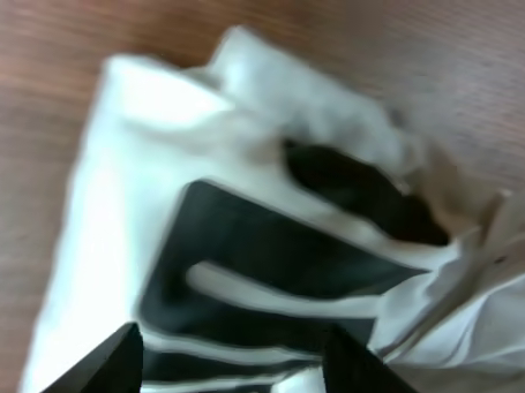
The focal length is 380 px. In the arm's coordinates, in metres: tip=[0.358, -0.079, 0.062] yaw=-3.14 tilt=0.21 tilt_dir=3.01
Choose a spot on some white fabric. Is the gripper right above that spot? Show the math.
White fabric: pixel (487, 317)
Where the gripper would land: (221, 299)
Error right in the picture ≈ 0.096 m
Error up in the picture ≈ -0.021 m
Picture right, in the arm's axes = (cos(yaw), sin(yaw)) = (cos(-3.14), sin(-3.14)) = (-1.000, -0.002)
Picture up, in the arm's axes = (-sin(yaw), cos(yaw)) = (0.002, -1.000)
Move = error right × picture right + error up × picture up = 0.096 × (-1.000, -0.002) + (-0.021) × (0.002, -1.000) = (-0.096, 0.021) m
Goal = tip + move = (0.358, -0.079) + (-0.096, 0.021) = (0.262, -0.058) m
Length of the move = √((-0.096)² + 0.021²) = 0.098 m
Lined up (within 0.02 m)? 0.098 ≥ 0.02, so no
